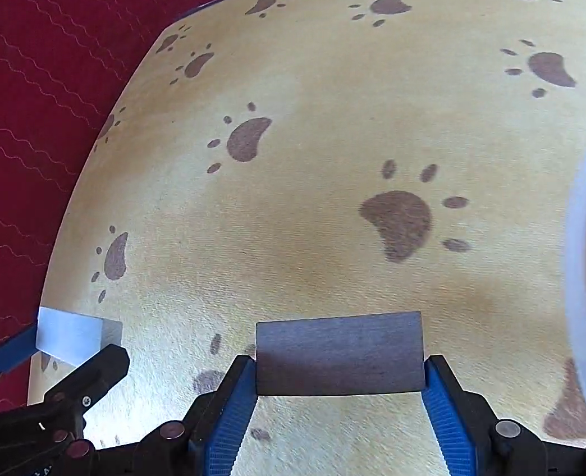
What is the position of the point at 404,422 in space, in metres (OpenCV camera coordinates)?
(0.054, 0.093, 0.150)

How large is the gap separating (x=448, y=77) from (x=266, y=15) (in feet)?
0.80

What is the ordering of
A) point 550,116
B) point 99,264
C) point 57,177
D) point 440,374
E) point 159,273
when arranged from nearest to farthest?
point 440,374 → point 550,116 → point 159,273 → point 99,264 → point 57,177

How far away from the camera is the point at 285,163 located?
24.1 centimetres

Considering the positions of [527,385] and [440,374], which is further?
[527,385]

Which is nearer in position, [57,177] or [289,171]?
[289,171]

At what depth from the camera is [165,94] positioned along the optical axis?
0.36 metres

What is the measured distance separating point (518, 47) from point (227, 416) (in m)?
0.30

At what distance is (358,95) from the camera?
24.0cm

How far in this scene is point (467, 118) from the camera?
0.649 ft

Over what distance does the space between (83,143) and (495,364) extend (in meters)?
0.51

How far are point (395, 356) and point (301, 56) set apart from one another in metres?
0.27

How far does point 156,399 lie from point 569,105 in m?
0.36

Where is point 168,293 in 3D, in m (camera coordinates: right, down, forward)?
(-0.093, 0.039, 0.243)

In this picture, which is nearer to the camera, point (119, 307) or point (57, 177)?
point (119, 307)

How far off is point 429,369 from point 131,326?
230mm

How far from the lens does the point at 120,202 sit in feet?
1.03

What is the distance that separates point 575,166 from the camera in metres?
0.16

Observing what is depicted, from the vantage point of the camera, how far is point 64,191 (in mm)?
381

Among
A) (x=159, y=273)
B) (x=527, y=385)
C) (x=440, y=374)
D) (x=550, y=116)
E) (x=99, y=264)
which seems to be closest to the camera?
(x=440, y=374)

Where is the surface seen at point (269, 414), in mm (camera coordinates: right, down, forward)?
(-16, 100, 180)

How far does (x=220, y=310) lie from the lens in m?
0.22

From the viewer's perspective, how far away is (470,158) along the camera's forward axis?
0.614ft
